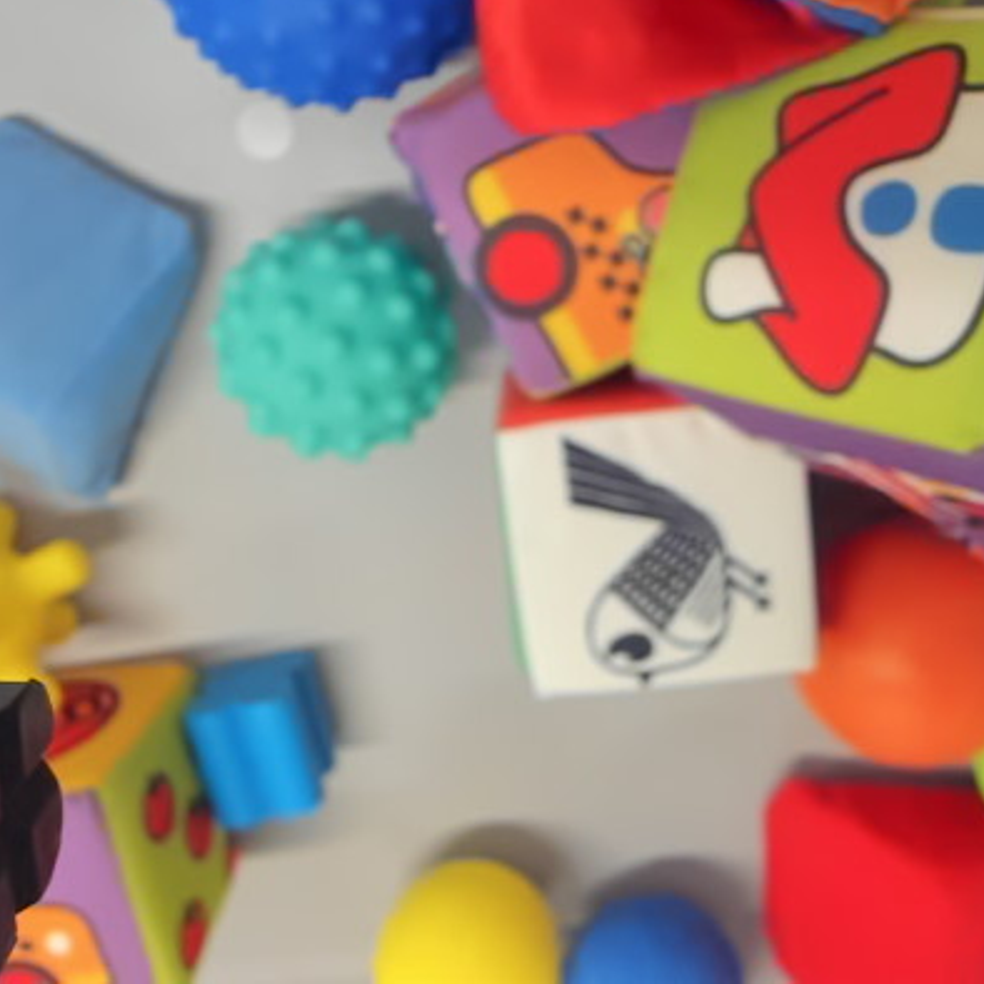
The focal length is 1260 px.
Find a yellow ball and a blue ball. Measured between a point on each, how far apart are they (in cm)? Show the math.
Yellow ball: pixel (468, 927), depth: about 39.6 cm
Blue ball: pixel (650, 942), depth: about 41.0 cm
Offset across the image: about 5.9 cm
Depth offset = 41.0 - 39.6 = 1.4 cm
Total distance = sqrt(offset across the image^2 + depth offset^2) = sqrt(5.9^2 + 1.4^2) = 6.1 cm
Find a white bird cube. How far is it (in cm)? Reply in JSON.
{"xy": [655, 548], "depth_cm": 32.7}
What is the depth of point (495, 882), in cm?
41.3
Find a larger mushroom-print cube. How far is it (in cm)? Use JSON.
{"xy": [905, 236], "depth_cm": 22.3}
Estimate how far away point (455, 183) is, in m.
0.299
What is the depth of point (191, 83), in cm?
37.4
